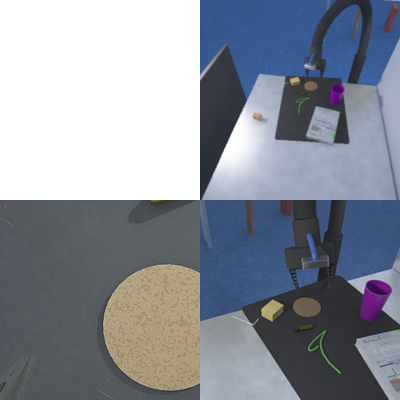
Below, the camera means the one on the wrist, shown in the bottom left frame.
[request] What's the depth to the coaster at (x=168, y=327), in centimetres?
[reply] around 16.6 centimetres
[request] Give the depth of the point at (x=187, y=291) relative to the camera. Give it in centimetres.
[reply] around 16.2 centimetres
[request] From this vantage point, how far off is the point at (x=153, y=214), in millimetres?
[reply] around 168 millimetres
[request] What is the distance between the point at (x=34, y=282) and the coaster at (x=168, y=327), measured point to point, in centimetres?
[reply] around 10.8 centimetres
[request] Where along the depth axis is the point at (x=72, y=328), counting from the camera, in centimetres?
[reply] around 18.7 centimetres
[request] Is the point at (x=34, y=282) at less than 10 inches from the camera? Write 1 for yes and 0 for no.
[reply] 1
